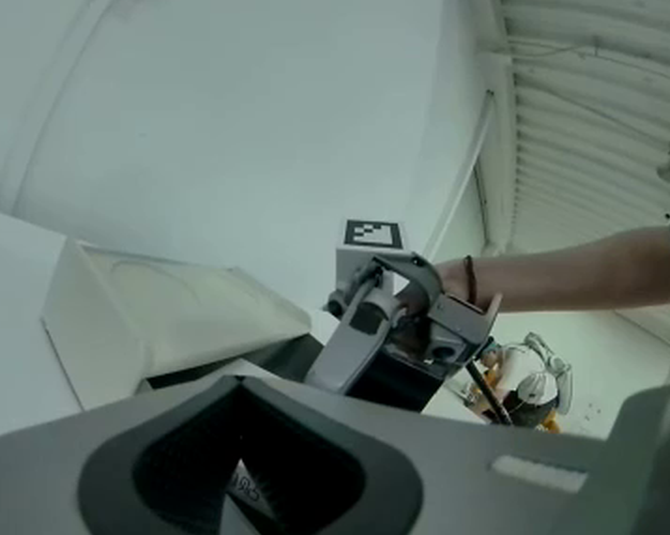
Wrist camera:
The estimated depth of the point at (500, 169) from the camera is 276.3 centimeters.
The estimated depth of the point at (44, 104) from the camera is 23.4 centimeters.
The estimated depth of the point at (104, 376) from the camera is 12.9 centimeters.
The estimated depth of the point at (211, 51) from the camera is 41.1 centimeters.
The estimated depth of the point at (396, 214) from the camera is 131.5 centimeters.
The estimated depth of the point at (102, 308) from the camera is 13.2 centimeters.
